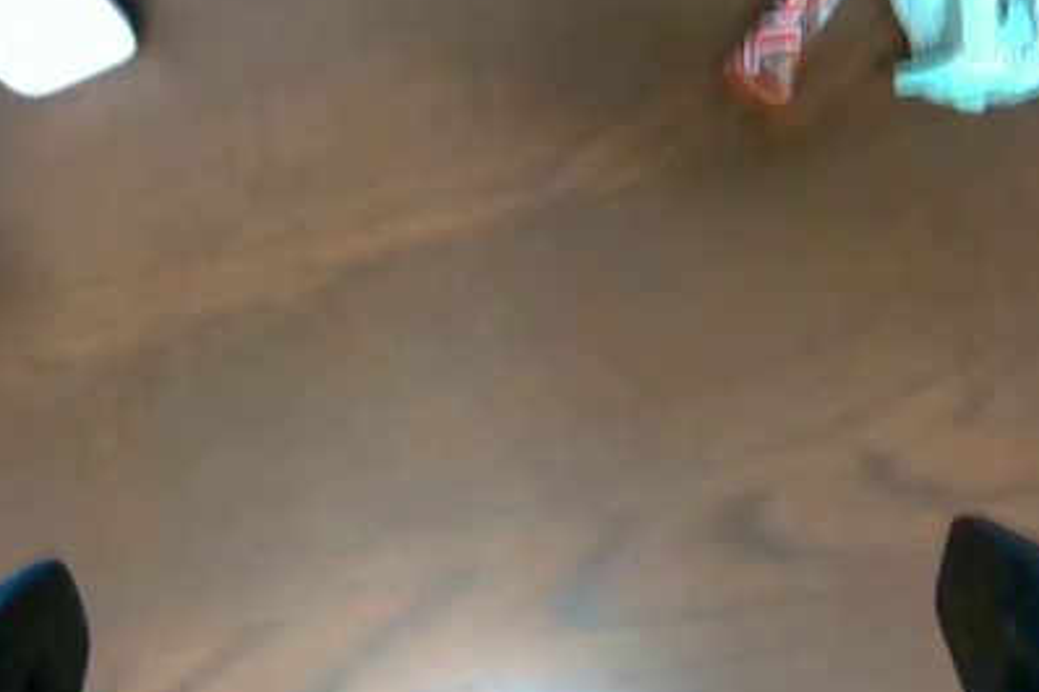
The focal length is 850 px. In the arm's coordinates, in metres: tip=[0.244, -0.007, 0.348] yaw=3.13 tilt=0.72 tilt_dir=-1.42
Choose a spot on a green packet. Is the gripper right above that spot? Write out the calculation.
Green packet: at (972, 19)
Going straight down, the gripper lands at: (590, 556)
Error right in the picture: about 0.203 m
Error up in the picture: about 0.261 m
Picture right, in the arm's axes = (cos(yaw), sin(yaw)) = (cos(3.13), sin(3.13)) = (-1.000, 0.012)
Picture up, in the arm's axes = (-sin(yaw), cos(yaw)) = (-0.012, -1.000)
Move = error right * picture right + error up * picture up = 0.203 * (-1.000, 0.012) + 0.261 * (-0.012, -1.000) = (-0.206, -0.259) m
New position = tip + move = (0.244, -0.007) + (-0.206, -0.259) = (0.038, -0.266) m
Distance to move = sqrt((-0.206)^2 + (-0.259)^2) = 0.331 m
Lined up (within 0.02 m)? 0.331 >= 0.02, so no
